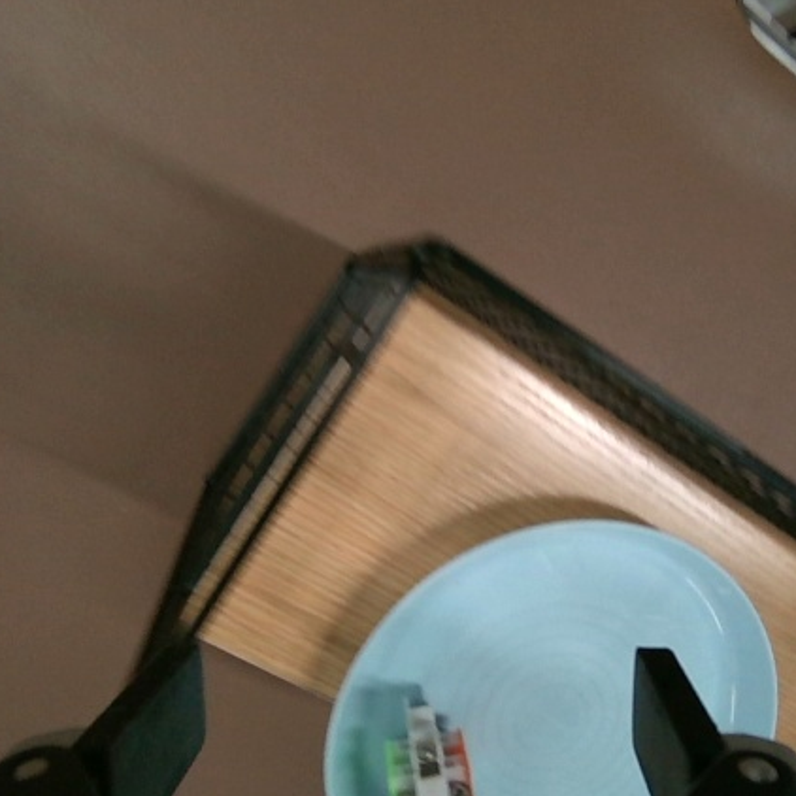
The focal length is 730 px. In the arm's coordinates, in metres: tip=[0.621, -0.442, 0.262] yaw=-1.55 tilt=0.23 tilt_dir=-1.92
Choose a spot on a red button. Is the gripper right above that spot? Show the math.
Red button: at (431, 783)
Going straight down, the gripper lands at: (372, 529)
Error right in the image ~ 0.015 m
Error up in the image ~ -0.089 m
Image right, in the arm's axes = (cos(yaw), sin(yaw)) = (cos(-1.55), sin(-1.55)) = (0.021, -1.000)
Image up, in the arm's axes = (-sin(yaw), cos(yaw)) = (1.000, 0.021)
Move = error right * image right + error up * image up = 0.015 * (0.021, -1.000) + (-0.089) * (1.000, 0.021) = (-0.089, -0.017) m
Goal = tip + move = (0.621, -0.442) + (-0.089, -0.017) = (0.532, -0.459) m
Distance to move = sqrt((-0.089)**2 + (-0.017)**2) = 0.091 m
Lined up (within 0.02 m)? 0.091 >= 0.02, so no
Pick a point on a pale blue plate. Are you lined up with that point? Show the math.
Pale blue plate: at (610, 612)
Going straight down, the gripper lands at: (372, 529)
Error right in the image ~ 0.092 m
Error up in the image ~ -0.041 m
Image right, in the arm's axes = (cos(yaw), sin(yaw)) = (cos(-1.55), sin(-1.55)) = (0.021, -1.000)
Image up, in the arm's axes = (-sin(yaw), cos(yaw)) = (1.000, 0.021)
Move = error right * image right + error up * image up = 0.092 * (0.021, -1.000) + (-0.041) * (1.000, 0.021) = (-0.039, -0.093) m
Goal = tip + move = (0.621, -0.442) + (-0.039, -0.093) = (0.582, -0.535) m
Distance to move = sqrt((-0.039)**2 + (-0.093)**2) = 0.101 m
Lined up (within 0.02 m)? 0.101 >= 0.02, so no
